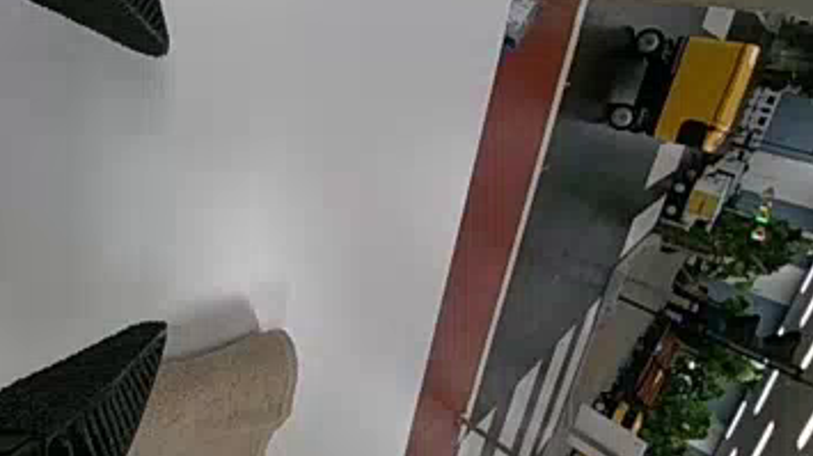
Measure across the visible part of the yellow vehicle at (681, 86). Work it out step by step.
Physical span ≈ 71.5 cm
Endpoints: (668, 141), (694, 37)
Span in pixels = √((694 - 668)² + (141 - 37)²) = 107 px
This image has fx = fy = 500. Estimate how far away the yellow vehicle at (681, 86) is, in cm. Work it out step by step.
Distance from the camera = focal length · physical span / span in pixels = 500 · 71.5 / 107 = 334.1 cm
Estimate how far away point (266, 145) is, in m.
0.292
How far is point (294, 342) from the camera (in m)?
0.376
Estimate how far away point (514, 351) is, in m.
3.877
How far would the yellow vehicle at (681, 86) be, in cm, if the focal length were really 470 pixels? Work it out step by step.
Distance from the camera = focal length · physical span / span in pixels = 470 · 71.5 / 107 = 314.1 cm
